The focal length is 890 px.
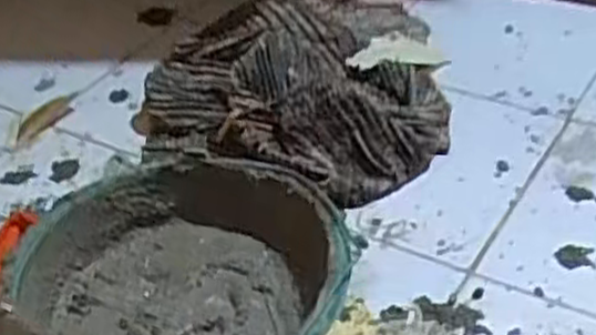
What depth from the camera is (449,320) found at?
85.4cm

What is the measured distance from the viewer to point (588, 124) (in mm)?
1099

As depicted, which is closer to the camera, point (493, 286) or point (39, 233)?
point (39, 233)

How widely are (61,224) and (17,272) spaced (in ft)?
0.227

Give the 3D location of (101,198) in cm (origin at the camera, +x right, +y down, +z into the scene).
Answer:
(-17.3, 2.7, 78.7)

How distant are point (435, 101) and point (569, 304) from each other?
0.309 metres

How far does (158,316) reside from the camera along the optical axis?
0.717m

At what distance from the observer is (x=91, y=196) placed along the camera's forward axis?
79.1 centimetres

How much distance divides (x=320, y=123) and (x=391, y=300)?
0.247m

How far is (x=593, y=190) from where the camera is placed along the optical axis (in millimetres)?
989

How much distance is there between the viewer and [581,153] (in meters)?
1.057

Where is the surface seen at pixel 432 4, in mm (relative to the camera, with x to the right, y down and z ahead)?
(198, -237, 1323)

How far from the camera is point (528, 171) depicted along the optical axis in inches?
40.72

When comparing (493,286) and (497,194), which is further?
(497,194)

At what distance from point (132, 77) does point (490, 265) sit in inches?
22.42

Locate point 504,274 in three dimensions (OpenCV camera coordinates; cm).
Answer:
(21.1, 10.9, 89.6)

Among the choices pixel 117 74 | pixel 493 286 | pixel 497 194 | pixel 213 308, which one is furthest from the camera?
pixel 117 74

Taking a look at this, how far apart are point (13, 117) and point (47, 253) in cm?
48.0

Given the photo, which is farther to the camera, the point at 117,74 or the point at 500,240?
the point at 117,74

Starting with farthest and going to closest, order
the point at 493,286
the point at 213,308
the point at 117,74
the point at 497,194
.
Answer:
the point at 117,74
the point at 497,194
the point at 493,286
the point at 213,308

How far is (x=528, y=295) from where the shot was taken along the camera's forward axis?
2.851ft

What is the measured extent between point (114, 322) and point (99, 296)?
0.042 m

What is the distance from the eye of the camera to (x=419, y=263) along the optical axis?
3.019ft
